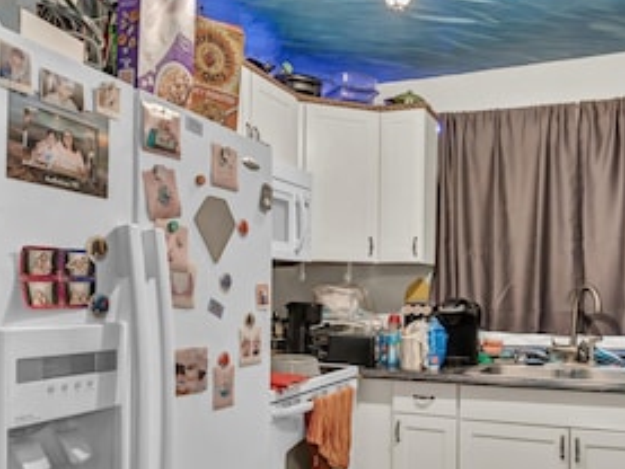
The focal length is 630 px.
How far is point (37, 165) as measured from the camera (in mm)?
1107

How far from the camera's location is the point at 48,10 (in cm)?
144

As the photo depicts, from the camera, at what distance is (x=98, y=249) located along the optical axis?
3.94 feet

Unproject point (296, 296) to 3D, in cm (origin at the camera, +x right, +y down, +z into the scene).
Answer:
(-8, 38, 374)

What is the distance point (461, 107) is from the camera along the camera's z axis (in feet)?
12.0

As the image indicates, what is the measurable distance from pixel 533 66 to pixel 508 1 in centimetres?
78

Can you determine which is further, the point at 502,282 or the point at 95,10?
the point at 502,282

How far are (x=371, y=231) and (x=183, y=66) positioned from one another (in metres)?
1.98

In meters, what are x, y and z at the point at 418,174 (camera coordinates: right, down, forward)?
(0.58, -0.31, 3.39)

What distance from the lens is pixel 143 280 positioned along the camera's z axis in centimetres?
123

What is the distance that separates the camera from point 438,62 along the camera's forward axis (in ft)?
11.7

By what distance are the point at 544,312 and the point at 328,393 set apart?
1.43 metres

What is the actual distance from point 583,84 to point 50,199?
3021 millimetres

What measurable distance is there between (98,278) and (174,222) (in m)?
0.25

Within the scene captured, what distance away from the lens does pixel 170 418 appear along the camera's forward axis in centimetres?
126

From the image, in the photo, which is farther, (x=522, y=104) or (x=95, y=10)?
(x=522, y=104)

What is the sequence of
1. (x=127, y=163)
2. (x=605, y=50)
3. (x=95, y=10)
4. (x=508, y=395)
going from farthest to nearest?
(x=605, y=50) > (x=508, y=395) > (x=95, y=10) > (x=127, y=163)

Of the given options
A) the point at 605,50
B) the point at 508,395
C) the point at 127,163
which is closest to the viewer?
the point at 127,163

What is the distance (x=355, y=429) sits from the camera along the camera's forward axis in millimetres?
2891

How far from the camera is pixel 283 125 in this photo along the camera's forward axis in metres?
3.19

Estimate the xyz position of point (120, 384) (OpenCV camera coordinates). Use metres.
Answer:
(-0.35, 0.28, 1.18)

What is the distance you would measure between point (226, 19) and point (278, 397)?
187cm
